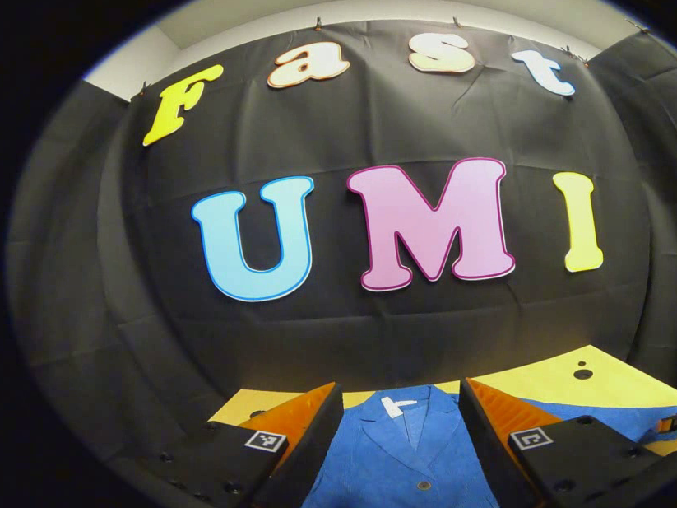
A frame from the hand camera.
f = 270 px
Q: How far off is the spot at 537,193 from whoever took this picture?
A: 0.500 m.
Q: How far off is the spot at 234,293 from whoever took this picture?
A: 0.663 m.
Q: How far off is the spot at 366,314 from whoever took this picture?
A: 0.606 m.
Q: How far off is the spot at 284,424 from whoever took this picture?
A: 0.089 m.
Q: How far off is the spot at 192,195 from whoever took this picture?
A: 0.677 m.
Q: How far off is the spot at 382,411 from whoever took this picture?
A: 0.468 m.
